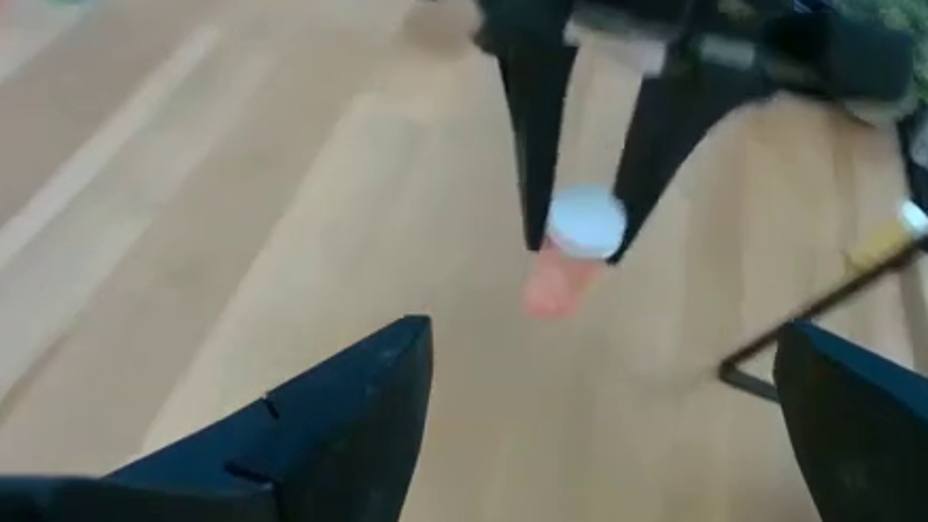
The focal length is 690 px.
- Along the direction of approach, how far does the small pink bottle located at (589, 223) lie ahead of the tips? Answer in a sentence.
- That'd be 13.9 cm.
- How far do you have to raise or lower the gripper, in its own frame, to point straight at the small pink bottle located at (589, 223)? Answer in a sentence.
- It's 2.6 cm down in the gripper's frame.
